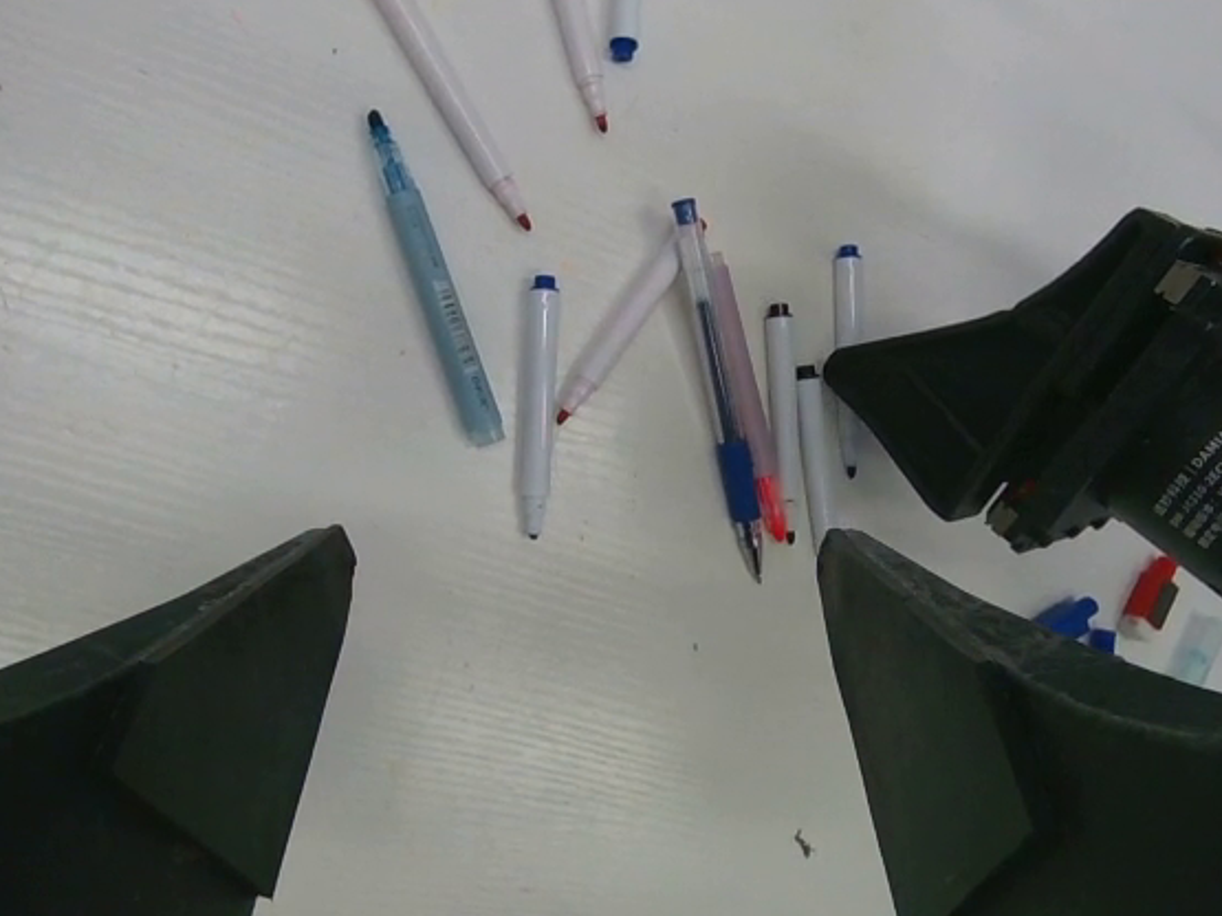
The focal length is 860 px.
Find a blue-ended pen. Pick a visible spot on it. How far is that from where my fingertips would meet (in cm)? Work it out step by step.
Where the fingertips would meet: at (584, 549), depth ≈ 14.9 cm
Blue-ended pen: at (467, 382), depth ≈ 26.4 cm
Forward = object depth − fingertip depth = 26.4 − 14.9 = 11.5 cm
Right of the fingertips ≈ -4.0 cm
Down from the fingertips ≈ -3.9 cm
Straight-line distance = √(forward² + right² + down²) = √(11.5² + (-4.0)² + (-3.9)²) = 12.8 cm
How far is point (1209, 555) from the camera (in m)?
0.22
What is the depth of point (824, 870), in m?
0.33
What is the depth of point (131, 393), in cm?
23.6
